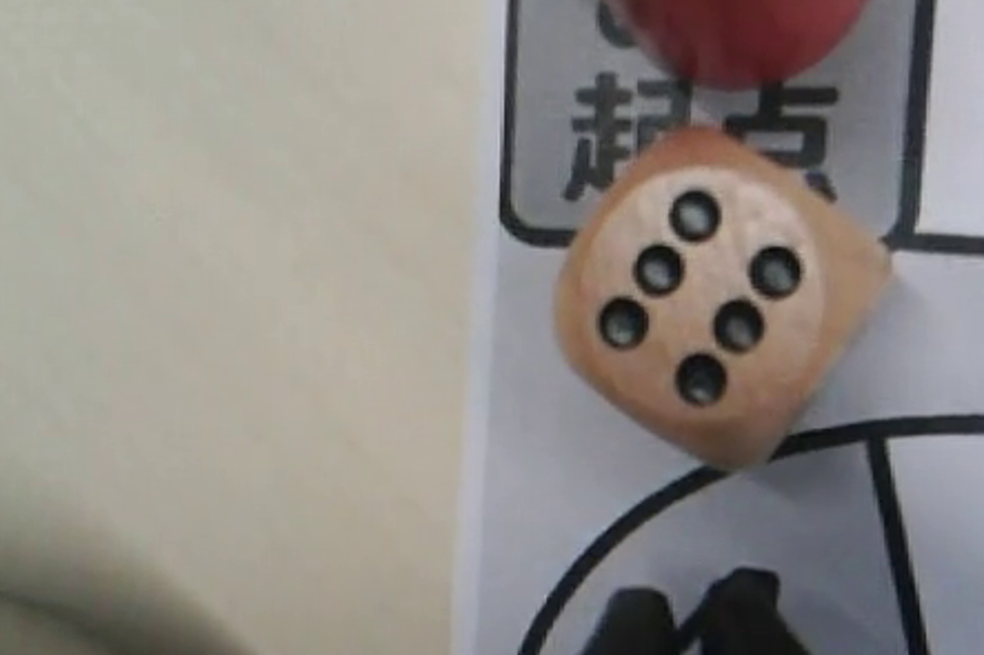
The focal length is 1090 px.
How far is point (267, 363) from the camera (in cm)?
15.4
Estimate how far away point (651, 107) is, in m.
0.141
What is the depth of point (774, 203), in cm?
10.9
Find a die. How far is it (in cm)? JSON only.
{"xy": [716, 287], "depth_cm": 11.0}
